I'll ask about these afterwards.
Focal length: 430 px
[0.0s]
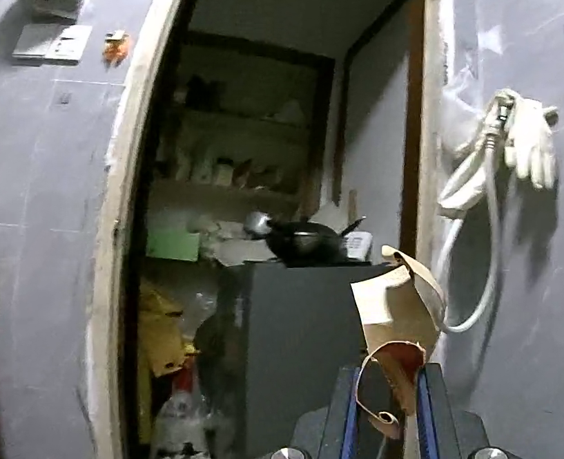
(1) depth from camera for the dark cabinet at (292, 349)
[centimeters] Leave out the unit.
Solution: 119
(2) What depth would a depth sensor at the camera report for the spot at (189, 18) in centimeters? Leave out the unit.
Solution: 167
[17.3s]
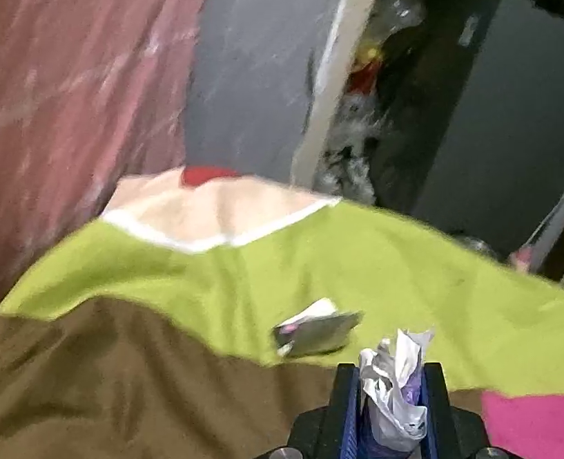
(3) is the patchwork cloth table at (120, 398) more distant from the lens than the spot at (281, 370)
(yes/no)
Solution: no
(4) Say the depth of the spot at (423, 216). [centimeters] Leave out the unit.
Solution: 118
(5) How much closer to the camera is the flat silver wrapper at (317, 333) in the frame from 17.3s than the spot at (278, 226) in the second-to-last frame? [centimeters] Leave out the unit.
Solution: 129
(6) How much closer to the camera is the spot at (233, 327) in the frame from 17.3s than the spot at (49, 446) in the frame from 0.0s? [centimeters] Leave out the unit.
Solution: 42
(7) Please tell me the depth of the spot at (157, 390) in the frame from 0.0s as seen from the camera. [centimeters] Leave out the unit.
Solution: 163
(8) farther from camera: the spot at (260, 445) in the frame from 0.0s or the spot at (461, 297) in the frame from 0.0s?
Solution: spot at (260, 445) in the frame from 0.0s
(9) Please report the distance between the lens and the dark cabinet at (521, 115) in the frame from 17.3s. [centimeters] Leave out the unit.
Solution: 100
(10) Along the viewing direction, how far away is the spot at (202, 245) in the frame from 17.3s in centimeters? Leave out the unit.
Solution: 27
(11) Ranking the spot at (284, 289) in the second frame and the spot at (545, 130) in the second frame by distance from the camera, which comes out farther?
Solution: spot at (545, 130) in the second frame
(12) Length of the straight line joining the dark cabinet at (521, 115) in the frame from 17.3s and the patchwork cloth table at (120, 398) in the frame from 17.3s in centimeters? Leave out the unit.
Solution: 116
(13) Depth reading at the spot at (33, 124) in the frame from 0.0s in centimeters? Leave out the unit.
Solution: 73
